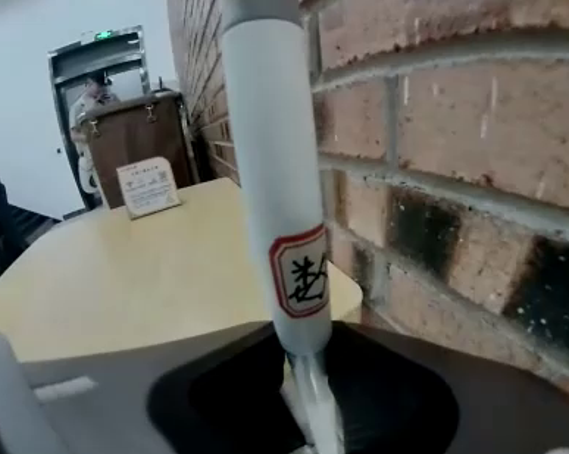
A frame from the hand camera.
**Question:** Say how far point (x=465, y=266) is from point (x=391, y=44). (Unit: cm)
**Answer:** 11.7 centimeters

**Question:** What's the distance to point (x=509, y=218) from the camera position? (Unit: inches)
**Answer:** 2.5 inches

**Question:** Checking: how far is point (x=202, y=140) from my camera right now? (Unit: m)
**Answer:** 1.129 meters

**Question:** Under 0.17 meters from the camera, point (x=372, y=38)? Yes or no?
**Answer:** yes

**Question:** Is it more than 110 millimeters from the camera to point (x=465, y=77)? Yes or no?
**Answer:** no

